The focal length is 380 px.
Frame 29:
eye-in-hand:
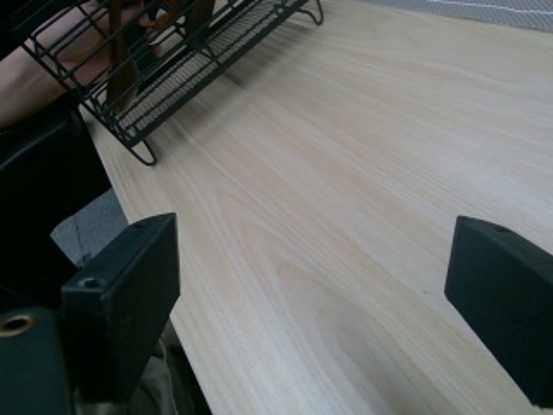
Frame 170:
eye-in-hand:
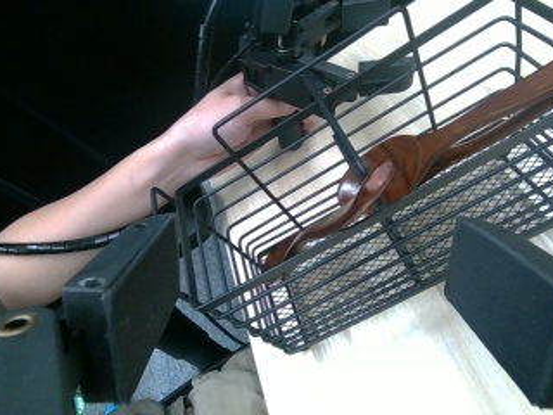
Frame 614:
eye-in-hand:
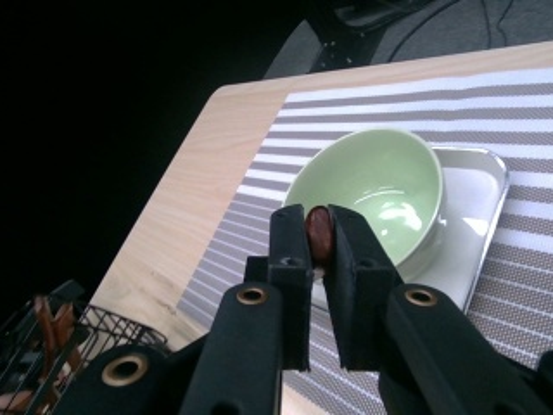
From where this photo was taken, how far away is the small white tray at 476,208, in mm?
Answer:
Its depth is about 270mm.
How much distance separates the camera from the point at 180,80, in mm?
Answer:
1257mm, roughly.
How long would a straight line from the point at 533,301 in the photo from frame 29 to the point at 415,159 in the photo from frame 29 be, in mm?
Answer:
142mm or so.
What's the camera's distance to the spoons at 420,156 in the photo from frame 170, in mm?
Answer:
188mm, roughly.
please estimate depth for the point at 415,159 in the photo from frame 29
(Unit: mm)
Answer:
203mm, roughly.
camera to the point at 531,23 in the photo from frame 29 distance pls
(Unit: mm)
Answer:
Roughly 221mm.
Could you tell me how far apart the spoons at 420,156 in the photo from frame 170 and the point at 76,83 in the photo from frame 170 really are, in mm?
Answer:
Around 1107mm, point to point.
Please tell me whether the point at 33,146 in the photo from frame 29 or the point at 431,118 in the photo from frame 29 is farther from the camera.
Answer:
It's the point at 33,146 in the photo from frame 29.
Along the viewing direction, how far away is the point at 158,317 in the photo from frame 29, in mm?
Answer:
That's 85mm.
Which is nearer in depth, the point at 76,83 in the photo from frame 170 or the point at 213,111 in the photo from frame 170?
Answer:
The nearer one is the point at 213,111 in the photo from frame 170.
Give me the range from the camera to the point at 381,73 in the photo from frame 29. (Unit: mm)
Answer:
I'd estimate 257mm.
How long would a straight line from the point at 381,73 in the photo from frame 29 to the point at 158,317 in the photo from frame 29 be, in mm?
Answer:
Approximately 230mm.
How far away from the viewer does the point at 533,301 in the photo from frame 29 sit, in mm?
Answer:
Looks like 70mm.
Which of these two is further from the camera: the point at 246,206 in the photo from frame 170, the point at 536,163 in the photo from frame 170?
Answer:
The point at 246,206 in the photo from frame 170 lies farther out.
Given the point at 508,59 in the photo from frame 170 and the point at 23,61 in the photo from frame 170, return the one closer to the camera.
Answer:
The nearer one is the point at 508,59 in the photo from frame 170.
